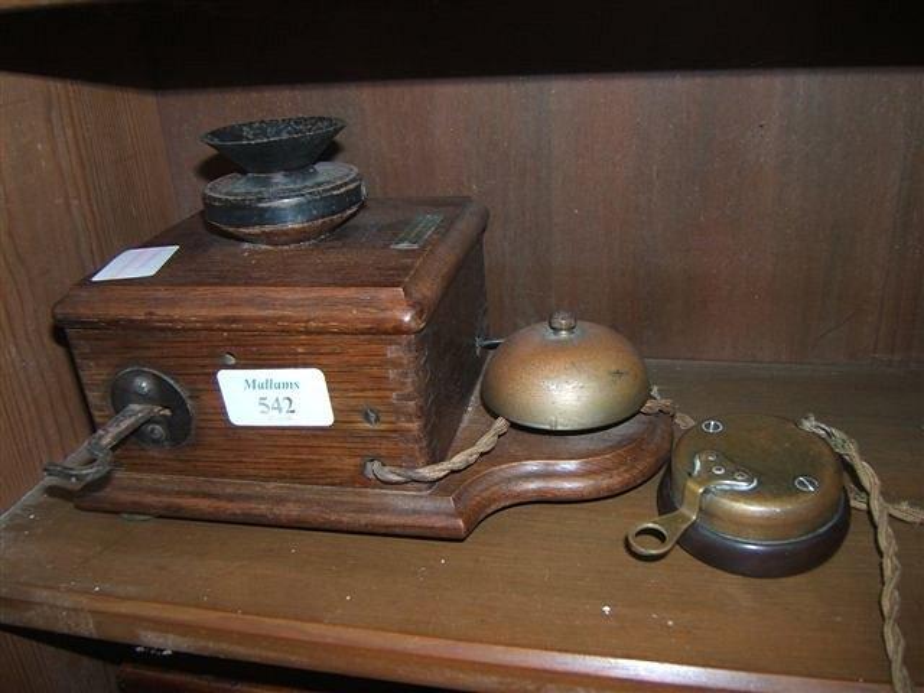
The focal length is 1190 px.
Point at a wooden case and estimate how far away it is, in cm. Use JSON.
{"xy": [301, 322], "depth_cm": 44.3}
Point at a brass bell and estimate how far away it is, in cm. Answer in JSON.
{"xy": [565, 376], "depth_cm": 46.5}
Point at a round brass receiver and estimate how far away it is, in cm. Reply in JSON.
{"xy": [776, 471], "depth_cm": 44.0}
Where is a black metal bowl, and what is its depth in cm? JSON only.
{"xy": [275, 142], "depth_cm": 47.0}
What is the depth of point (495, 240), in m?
0.584
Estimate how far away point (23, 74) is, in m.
0.505
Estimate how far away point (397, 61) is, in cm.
55.8
